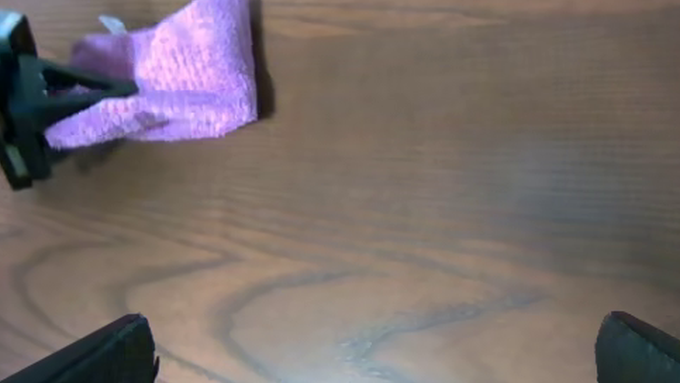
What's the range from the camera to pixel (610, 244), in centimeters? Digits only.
23.3

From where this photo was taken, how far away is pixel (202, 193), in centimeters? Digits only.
34.9

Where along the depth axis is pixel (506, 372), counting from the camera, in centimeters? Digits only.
23.2

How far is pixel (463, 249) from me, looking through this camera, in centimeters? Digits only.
26.1

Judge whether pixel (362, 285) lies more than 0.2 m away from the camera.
yes

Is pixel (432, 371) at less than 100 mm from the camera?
no

